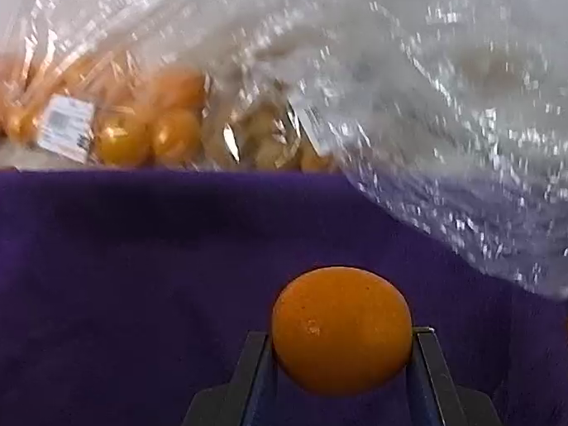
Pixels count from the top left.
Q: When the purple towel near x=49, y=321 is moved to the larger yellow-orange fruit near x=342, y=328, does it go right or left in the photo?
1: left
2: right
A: 2
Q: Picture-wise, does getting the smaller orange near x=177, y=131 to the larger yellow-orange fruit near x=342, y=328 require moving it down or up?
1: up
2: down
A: 2
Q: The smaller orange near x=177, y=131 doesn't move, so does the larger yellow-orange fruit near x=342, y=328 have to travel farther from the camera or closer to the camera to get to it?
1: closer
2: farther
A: 2
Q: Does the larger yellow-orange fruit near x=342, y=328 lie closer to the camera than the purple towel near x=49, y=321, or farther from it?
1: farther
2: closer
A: 2
